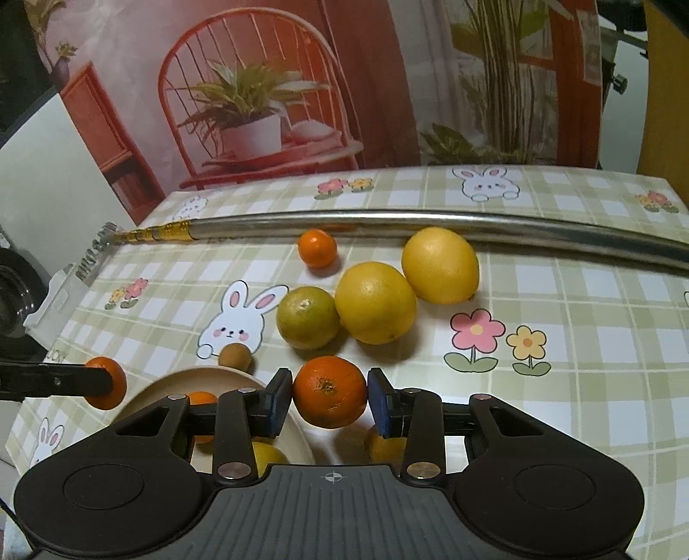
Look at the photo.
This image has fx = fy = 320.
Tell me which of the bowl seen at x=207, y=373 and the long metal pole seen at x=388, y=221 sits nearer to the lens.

The bowl.

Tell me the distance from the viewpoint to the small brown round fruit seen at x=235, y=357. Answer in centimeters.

26 centimetres.

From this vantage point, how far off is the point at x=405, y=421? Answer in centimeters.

9 centimetres.

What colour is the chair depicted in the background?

The chair in the background is red.

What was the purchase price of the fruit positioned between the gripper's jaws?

Cannot be determined.

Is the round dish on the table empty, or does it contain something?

The dish is not empty, as it contains fruit.

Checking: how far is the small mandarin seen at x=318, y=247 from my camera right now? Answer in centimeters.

32 centimetres.

